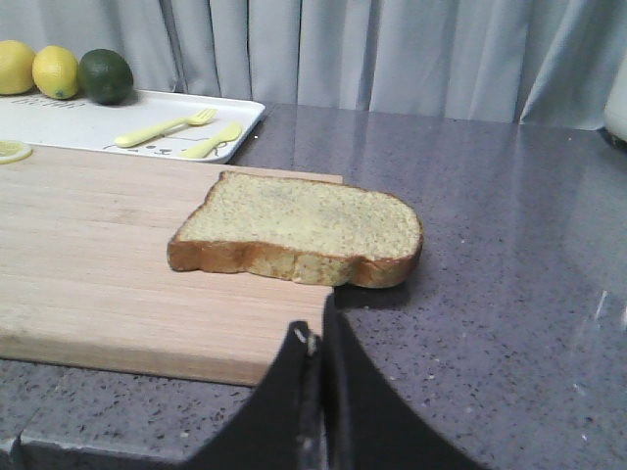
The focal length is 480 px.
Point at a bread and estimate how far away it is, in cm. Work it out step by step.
Position in the image: (303, 229)
Edge pixels: (188, 218), (421, 242)
Apparent span = √((421 - 188)² + (242 - 218)²) = 234 px
True span ≈ 13.9 cm
Distance from the camera = focal length · true span / apparent span = 480 · 13.9 / 234 = 28.5 cm
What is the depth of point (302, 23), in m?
0.702
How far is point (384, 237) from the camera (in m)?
0.285
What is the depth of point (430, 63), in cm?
70.5
